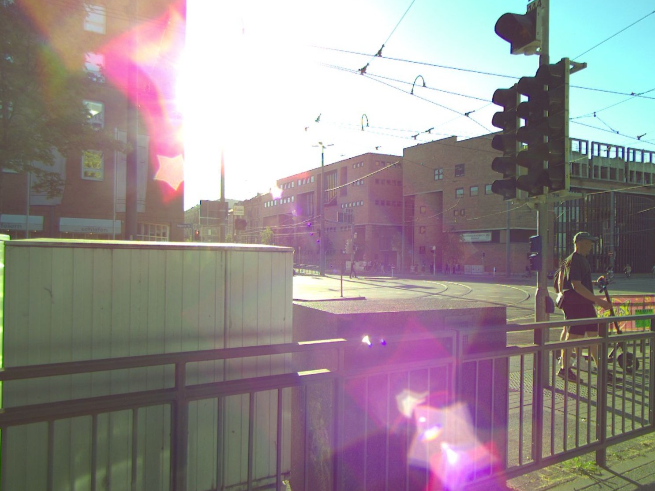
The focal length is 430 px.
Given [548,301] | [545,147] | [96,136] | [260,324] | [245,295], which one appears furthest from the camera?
[245,295]

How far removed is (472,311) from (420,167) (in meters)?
64.4

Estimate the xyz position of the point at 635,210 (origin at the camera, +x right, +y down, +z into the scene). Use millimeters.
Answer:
(48214, -5143, 67994)

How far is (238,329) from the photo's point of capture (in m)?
9.67

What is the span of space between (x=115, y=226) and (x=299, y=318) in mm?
18731

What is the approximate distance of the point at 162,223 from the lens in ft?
96.8

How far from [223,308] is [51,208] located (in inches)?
662

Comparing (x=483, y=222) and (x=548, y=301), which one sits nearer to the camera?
(x=548, y=301)

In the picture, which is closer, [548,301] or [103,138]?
[548,301]

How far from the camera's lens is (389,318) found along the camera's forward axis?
11416 mm

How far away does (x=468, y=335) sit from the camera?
8.95 m

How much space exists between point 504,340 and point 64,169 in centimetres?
2518

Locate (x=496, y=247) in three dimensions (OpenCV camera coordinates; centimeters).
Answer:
(2473, 35, 6337)

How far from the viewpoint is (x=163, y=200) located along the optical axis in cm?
2719

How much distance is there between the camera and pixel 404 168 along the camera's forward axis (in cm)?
7739

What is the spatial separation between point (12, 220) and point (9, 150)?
15.0 m

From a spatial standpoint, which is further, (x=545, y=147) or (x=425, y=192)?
(x=425, y=192)

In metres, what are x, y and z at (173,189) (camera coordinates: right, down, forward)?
(-9.71, -3.36, 27.45)

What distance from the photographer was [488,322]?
427 inches

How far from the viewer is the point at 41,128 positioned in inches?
474

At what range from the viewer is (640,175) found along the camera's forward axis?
7478 cm

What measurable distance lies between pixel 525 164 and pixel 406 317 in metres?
7.06

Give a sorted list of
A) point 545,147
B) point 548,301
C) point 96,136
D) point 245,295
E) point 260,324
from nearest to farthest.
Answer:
point 545,147 < point 548,301 < point 260,324 < point 96,136 < point 245,295
